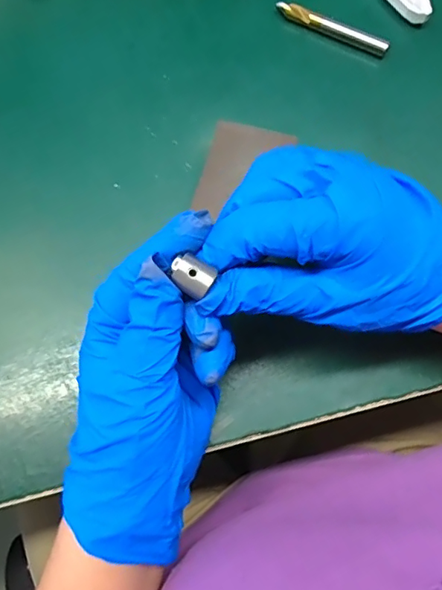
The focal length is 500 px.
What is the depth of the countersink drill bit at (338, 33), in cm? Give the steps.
Opposite edges: (275, 5), (387, 51)
True size ≈ 8.3 cm
Size in pixels = √((387 − 275)² + (51 − 5)²) = 121 px
Distance from the camera = focal length × true size ÷ size in pixels = 500 × 8.3 ÷ 121 = 34.3 cm
